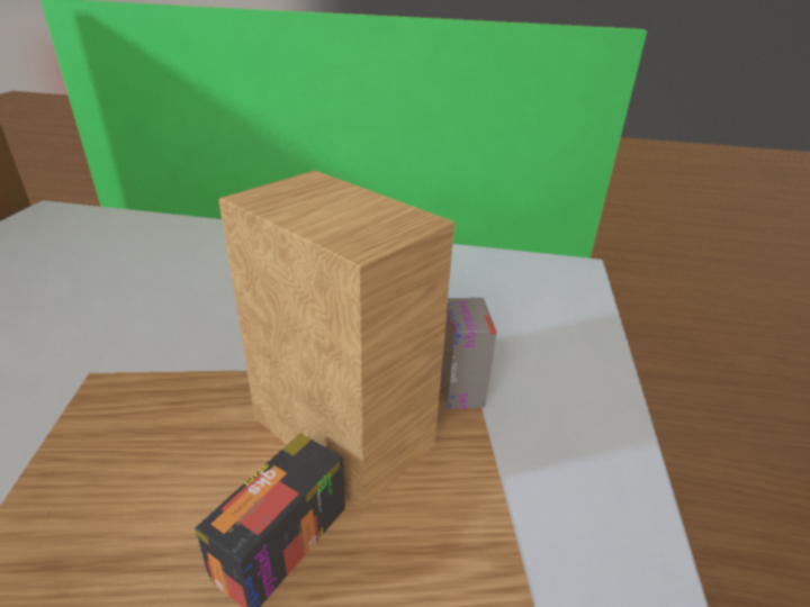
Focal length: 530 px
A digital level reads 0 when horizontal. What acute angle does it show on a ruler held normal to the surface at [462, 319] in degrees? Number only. 90
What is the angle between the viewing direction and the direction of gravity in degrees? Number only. 57
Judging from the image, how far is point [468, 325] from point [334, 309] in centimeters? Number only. 13
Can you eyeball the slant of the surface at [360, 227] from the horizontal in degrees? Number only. 0
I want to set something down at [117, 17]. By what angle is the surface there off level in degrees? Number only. 90
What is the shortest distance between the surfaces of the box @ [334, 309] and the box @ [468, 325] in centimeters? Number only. 3
